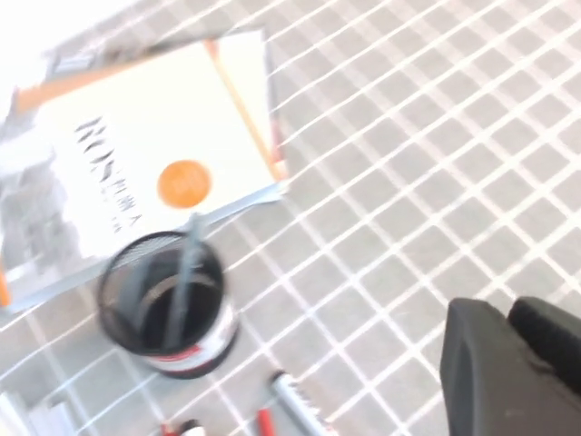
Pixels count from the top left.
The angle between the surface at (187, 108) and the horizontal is 1 deg.
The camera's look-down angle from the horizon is 64 deg.
